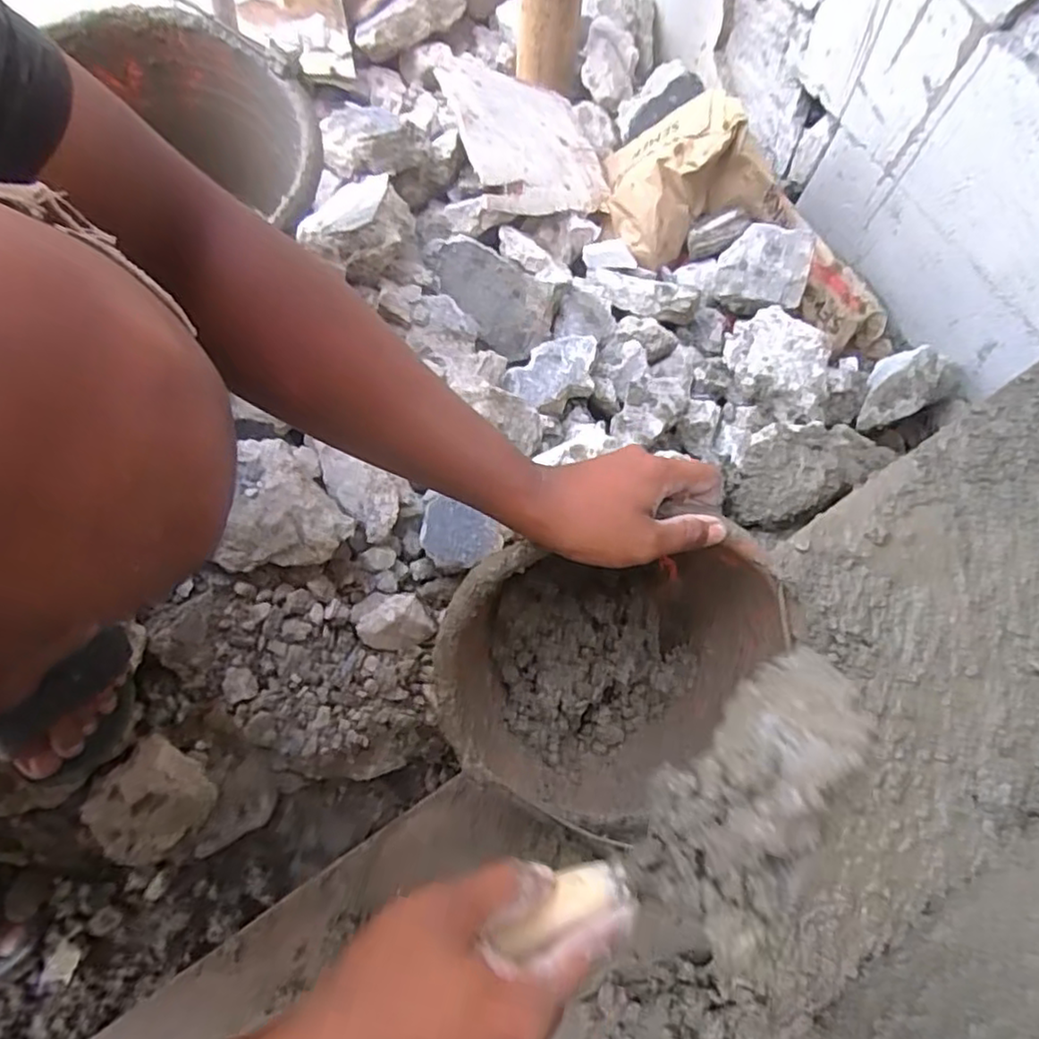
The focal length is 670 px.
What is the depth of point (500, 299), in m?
0.769
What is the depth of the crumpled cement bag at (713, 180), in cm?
88.8
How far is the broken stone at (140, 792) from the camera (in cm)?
53.8
